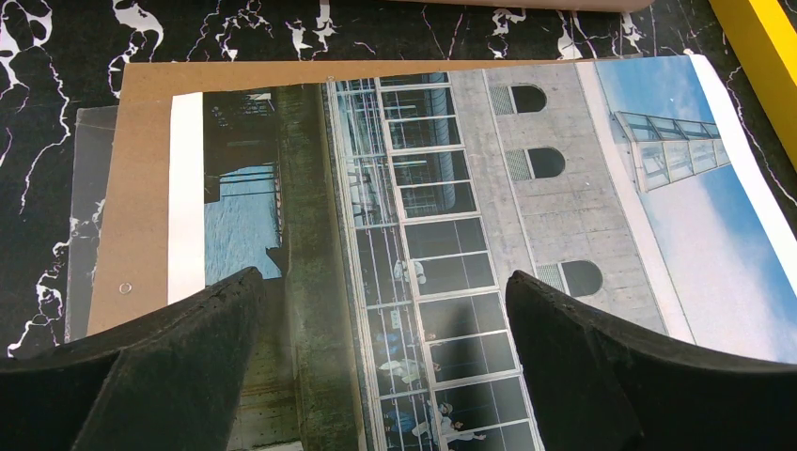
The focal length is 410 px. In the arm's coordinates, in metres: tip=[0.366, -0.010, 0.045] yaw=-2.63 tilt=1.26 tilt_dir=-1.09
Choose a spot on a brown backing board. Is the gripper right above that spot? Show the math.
Brown backing board: pixel (131, 254)
Going straight down, the gripper lands at: (378, 294)
Gap right in the picture ≈ -0.106 m
Gap up in the picture ≈ 0.015 m
Picture right, in the arm's axes = (cos(yaw), sin(yaw)) = (cos(-2.63), sin(-2.63)) = (-0.872, -0.490)
Picture up, in the arm's axes = (-sin(yaw), cos(yaw)) = (0.490, -0.872)
Move = gap right * picture right + gap up * picture up = -0.106 * (-0.872, -0.490) + 0.015 * (0.490, -0.872) = (0.100, 0.039) m
Target = tip + move = (0.366, -0.010) + (0.100, 0.039) = (0.466, 0.029) m
Length of the move = sqrt(0.100^2 + 0.039^2) = 0.107 m
Lined up (within 0.02 m)? 0.107 >= 0.02, so no
